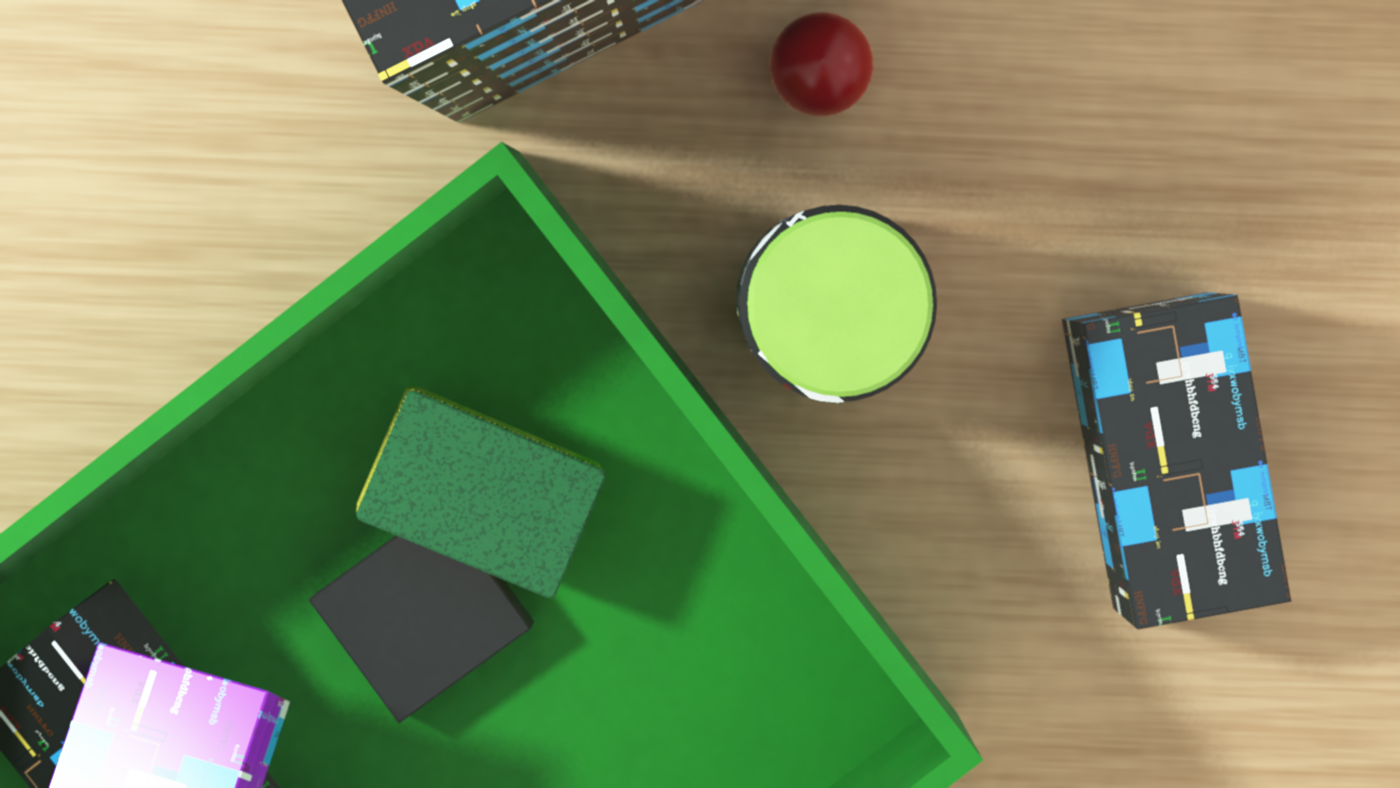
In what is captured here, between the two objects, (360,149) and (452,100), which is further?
(360,149)

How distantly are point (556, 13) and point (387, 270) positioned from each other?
220mm

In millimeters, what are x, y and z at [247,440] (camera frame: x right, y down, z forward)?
(-190, 20, 1294)

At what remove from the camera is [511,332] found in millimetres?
1292

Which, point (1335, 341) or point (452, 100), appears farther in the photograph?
point (1335, 341)

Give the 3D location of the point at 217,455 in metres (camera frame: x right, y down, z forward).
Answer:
(-0.203, 0.026, 1.295)

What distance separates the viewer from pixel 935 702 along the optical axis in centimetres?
118.2

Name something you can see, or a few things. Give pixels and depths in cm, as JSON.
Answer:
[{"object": "jar", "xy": [837, 302], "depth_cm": 115.5}, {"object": "box", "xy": [418, 621], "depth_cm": 127.1}]

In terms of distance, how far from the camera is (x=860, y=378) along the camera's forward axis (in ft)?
3.794

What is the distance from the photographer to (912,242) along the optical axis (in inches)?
46.18

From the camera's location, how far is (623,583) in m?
1.297

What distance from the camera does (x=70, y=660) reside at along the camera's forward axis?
1.206 metres

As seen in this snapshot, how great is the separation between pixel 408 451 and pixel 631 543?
11.7 centimetres

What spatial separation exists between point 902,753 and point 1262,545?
168mm

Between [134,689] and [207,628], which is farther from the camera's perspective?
[207,628]

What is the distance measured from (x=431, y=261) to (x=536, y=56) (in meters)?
0.158

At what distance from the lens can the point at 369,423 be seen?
1294mm

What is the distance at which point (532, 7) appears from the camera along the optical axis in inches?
38.65
